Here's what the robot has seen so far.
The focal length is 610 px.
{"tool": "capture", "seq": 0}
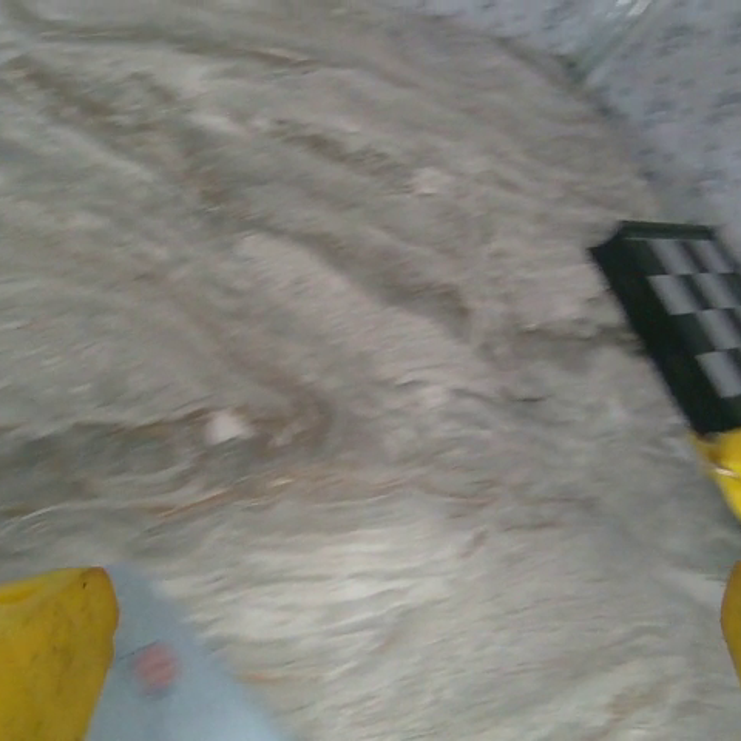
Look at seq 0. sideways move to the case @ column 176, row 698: 66 mm to the left
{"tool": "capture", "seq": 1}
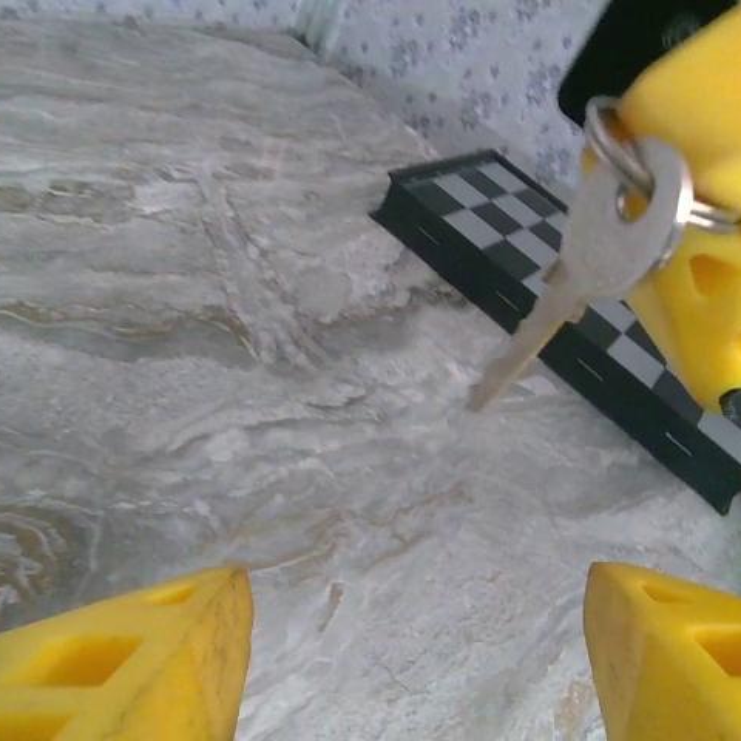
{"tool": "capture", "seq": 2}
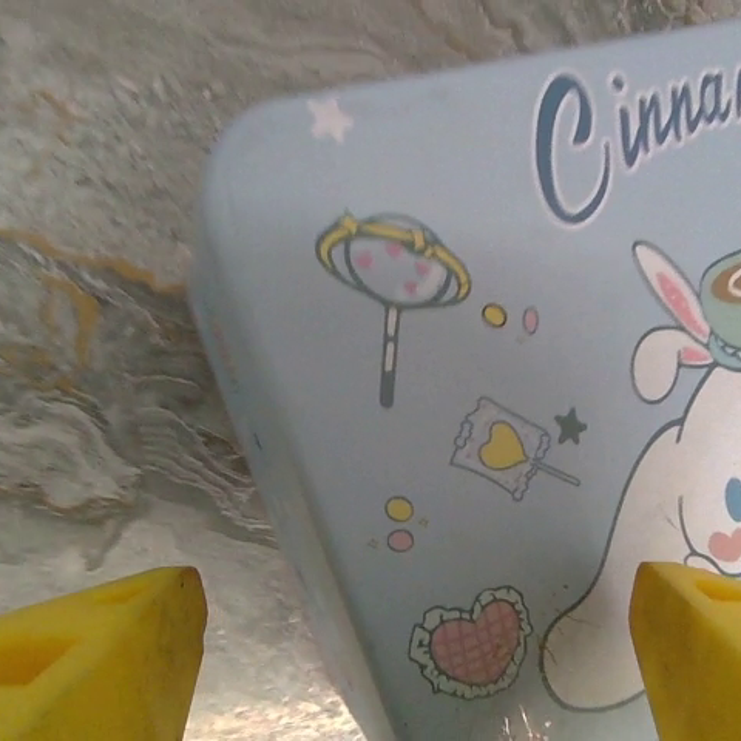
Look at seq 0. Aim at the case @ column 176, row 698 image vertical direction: down
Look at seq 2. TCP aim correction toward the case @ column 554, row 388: 21 mm to the right; 29 mm up
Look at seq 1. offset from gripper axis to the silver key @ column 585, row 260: 18 mm to the right; 54 mm up
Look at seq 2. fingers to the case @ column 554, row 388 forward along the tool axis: 15 mm
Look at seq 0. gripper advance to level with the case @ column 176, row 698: 42 mm
